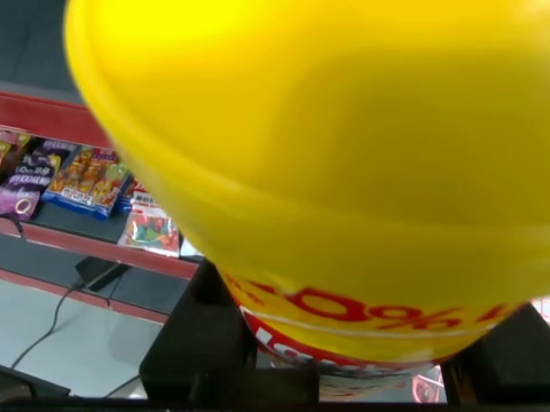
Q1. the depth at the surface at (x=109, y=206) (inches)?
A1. ~30.9in.

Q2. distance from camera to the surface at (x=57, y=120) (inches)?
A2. ~14.9in.

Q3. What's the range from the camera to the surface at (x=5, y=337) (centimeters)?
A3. ~125.9cm.

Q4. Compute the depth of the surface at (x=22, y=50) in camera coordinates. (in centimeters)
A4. ~41.5cm.

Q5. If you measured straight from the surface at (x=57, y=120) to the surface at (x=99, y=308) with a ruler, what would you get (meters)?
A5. ~1.018m.

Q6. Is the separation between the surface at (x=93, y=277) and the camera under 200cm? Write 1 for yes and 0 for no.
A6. 1

